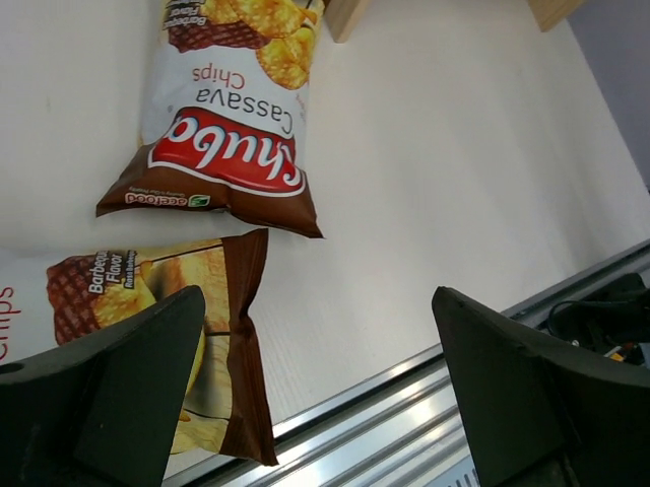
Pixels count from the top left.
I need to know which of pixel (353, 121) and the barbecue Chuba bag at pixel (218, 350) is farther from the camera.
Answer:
pixel (353, 121)
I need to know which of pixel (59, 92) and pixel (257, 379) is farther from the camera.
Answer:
pixel (59, 92)
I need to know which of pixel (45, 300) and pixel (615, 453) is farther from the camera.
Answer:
pixel (45, 300)
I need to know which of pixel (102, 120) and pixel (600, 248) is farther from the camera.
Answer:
pixel (600, 248)
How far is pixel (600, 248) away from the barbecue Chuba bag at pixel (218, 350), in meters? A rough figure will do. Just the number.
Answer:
0.55
